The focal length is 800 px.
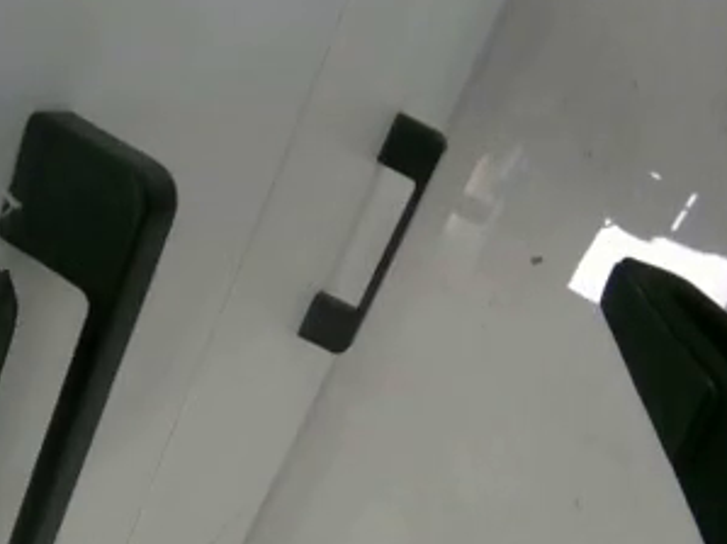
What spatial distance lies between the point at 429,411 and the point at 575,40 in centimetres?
24.2

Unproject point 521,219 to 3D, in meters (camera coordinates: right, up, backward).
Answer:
(0.094, 0.030, -0.502)

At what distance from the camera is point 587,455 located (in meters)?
0.53

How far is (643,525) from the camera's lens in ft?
1.72

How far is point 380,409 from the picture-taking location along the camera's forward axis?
21.51 inches

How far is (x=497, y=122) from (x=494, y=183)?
0.04 metres

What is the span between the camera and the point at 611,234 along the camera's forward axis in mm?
499

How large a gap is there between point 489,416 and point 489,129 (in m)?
0.18

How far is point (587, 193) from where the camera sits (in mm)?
496

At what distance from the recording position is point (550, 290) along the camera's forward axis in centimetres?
51.1

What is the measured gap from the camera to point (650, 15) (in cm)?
47.3

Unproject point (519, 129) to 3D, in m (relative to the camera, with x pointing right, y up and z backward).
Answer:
(0.090, 0.082, -0.495)

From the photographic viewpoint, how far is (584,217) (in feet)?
1.64

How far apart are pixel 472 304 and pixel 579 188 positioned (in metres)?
0.09

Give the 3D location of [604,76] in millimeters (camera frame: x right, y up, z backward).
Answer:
(134, 109, -482)

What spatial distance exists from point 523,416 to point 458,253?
0.379 feet

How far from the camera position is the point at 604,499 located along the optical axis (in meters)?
0.53
